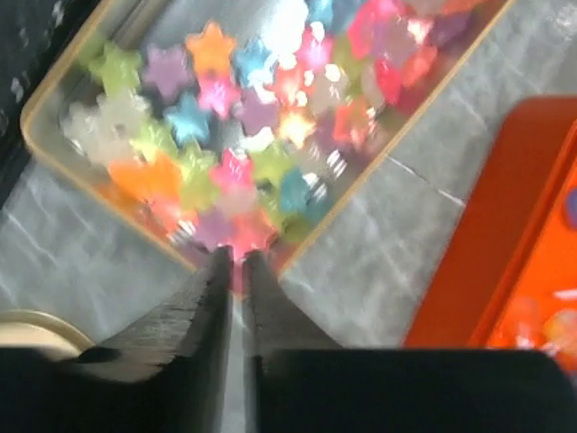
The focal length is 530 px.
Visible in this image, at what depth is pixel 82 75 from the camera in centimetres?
22.5

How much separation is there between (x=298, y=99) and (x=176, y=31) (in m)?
0.063

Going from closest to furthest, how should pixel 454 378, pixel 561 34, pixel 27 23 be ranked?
pixel 454 378 → pixel 27 23 → pixel 561 34

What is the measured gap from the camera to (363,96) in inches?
9.52

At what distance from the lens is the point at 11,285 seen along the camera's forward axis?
246mm

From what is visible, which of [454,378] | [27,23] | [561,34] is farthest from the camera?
[561,34]

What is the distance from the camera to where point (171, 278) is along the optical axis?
25.6cm

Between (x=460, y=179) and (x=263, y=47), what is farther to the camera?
(x=460, y=179)

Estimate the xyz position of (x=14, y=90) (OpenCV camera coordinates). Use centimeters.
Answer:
(-12.3, -5.6, 22.5)

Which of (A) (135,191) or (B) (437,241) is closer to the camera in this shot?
(A) (135,191)

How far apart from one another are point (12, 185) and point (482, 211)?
0.724 feet

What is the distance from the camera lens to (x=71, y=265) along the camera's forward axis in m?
0.248

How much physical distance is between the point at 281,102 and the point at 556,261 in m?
0.163

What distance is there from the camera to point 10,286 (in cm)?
24.6

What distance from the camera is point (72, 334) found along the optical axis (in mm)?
253

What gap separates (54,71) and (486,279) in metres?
0.208

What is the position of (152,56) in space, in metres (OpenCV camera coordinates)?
(-0.061, -0.072, 0.231)

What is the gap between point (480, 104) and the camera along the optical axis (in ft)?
0.850

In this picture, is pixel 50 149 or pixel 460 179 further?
pixel 460 179

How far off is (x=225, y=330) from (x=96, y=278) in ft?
0.529

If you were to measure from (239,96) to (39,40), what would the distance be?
92 millimetres

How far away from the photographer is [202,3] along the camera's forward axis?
230mm

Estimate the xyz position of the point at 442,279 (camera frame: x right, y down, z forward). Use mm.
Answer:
(76, 31, 267)
